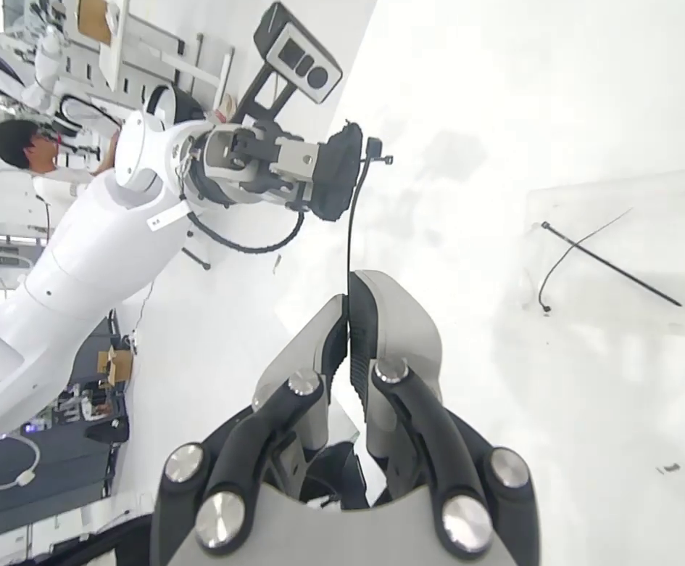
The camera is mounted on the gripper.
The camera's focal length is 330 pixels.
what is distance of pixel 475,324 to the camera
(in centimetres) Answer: Around 29.5 centimetres.
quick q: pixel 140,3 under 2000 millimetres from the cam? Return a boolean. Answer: false
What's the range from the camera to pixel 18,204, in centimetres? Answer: Around 398.1 centimetres.
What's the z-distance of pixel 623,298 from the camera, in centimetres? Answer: That's 22.1 centimetres.
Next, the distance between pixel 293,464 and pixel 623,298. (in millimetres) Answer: 253 millimetres
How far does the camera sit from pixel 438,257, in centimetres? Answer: Roughly 32.7 centimetres from the viewpoint.
